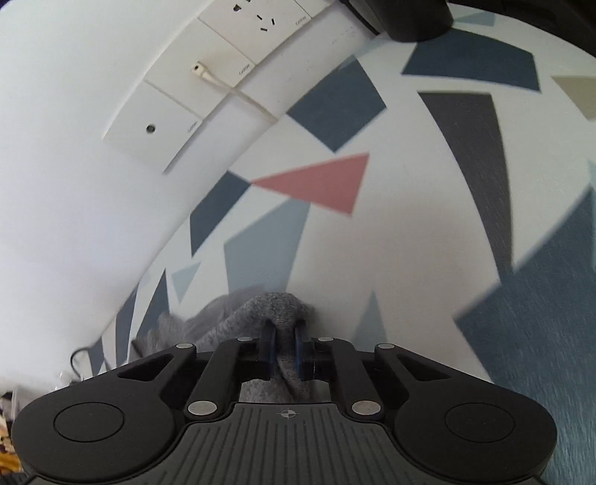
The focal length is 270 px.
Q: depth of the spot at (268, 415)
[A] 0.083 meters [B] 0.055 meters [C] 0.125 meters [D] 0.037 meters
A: B
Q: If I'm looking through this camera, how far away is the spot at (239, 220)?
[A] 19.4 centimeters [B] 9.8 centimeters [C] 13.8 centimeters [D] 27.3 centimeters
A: D
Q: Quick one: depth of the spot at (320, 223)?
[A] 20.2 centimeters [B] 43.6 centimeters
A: A
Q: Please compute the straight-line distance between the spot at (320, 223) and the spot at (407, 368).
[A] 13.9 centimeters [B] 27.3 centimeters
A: A
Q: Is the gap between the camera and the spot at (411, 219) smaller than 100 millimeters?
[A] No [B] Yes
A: A
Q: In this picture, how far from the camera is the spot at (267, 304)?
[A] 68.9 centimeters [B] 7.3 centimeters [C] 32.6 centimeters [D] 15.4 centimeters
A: D
